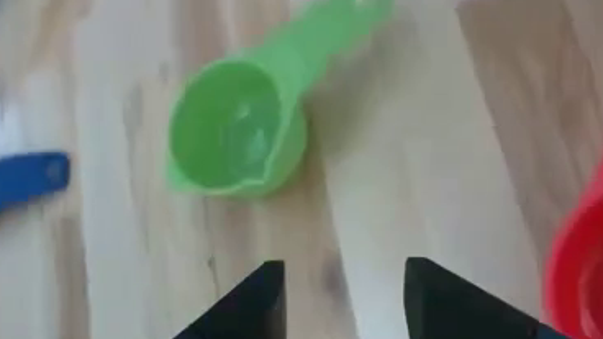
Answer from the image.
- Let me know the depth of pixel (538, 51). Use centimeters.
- around 24.7 centimeters
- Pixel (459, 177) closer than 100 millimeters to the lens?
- nope
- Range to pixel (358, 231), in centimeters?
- around 26.5 centimeters
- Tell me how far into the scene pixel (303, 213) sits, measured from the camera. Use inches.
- around 11.1 inches
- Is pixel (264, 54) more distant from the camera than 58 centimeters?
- nope
